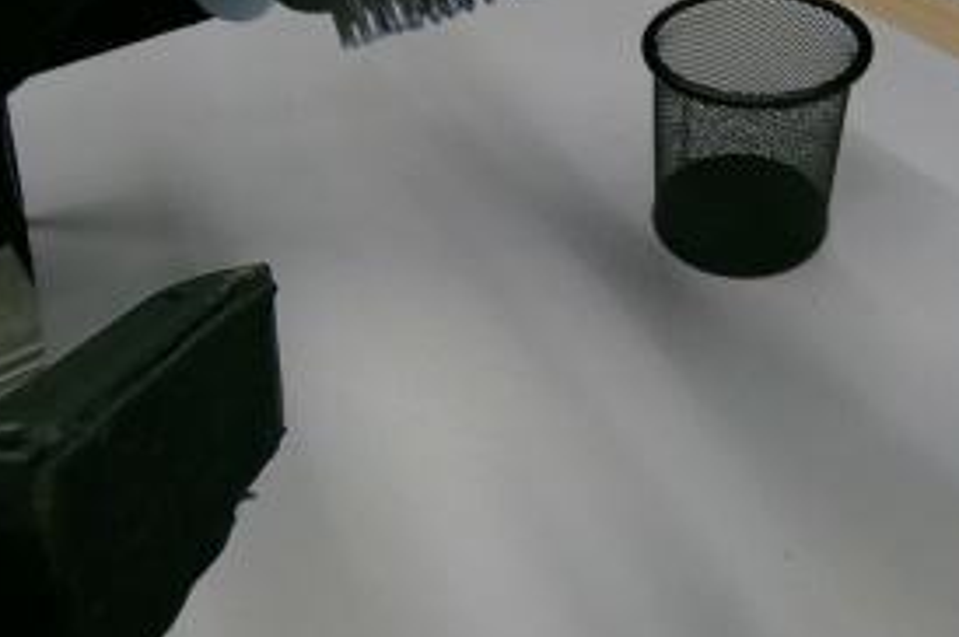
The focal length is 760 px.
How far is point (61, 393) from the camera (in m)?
0.061
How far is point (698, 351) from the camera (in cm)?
31.7
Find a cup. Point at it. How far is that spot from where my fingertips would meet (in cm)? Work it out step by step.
Where the fingertips would meet: pixel (633, 275), depth ≈ 11.2 cm
Cup: pixel (757, 50), depth ≈ 35.3 cm
Forward = object depth - fingertip depth = 35.3 - 11.2 = 24.1 cm
Right of the fingertips ≈ 7.7 cm
Down from the fingertips ≈ -9.0 cm
Distance = √(forward² + right² + down²) = √(24.1² + 7.7² + (-9.0)²) = 26.9 cm
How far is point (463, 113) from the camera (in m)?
0.455
